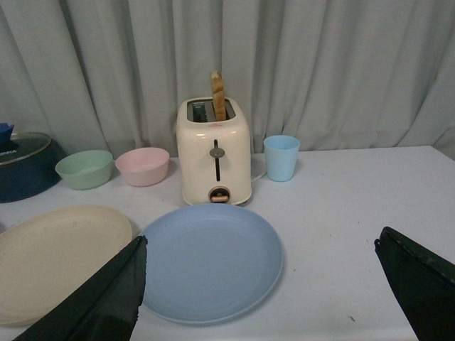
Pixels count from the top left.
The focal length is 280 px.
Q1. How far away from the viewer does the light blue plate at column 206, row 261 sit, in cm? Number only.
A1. 43.1

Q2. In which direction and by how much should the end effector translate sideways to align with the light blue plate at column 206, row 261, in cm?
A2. left by 4.1

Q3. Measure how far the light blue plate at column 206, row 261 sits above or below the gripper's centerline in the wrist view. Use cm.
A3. down by 26.2

